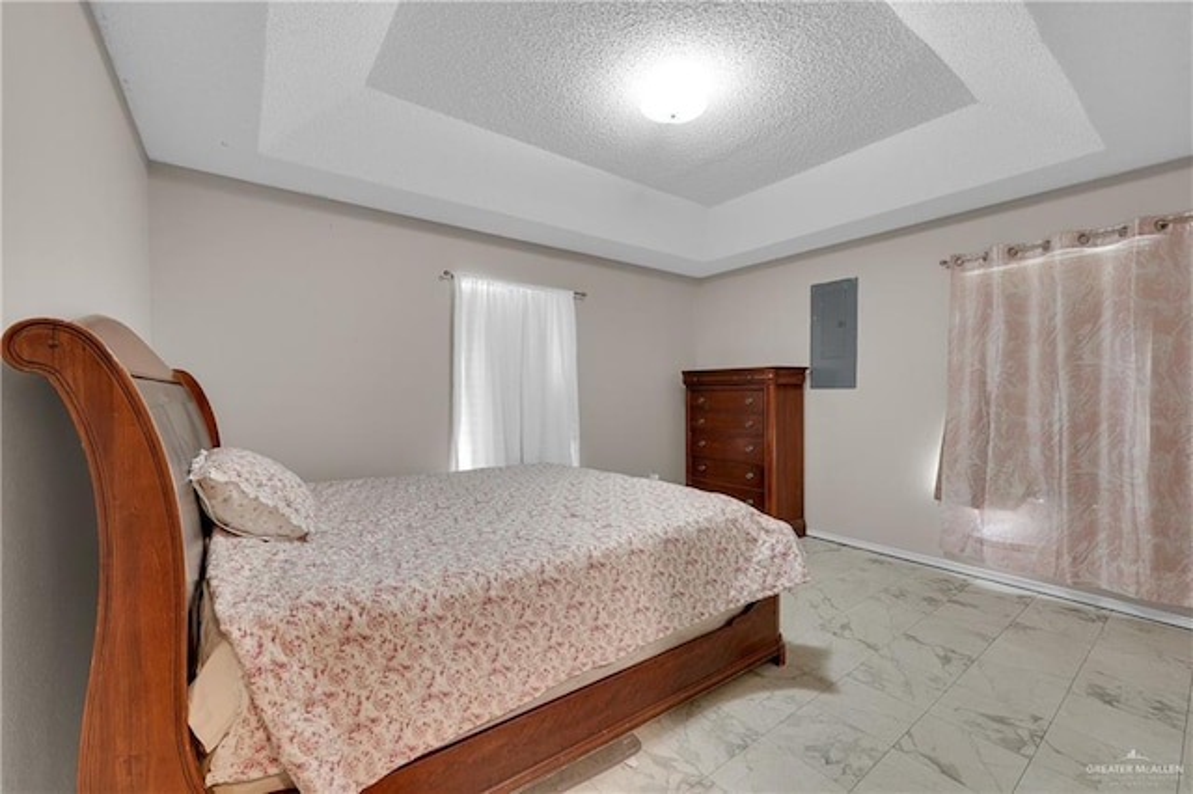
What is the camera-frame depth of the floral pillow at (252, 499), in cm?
150.7
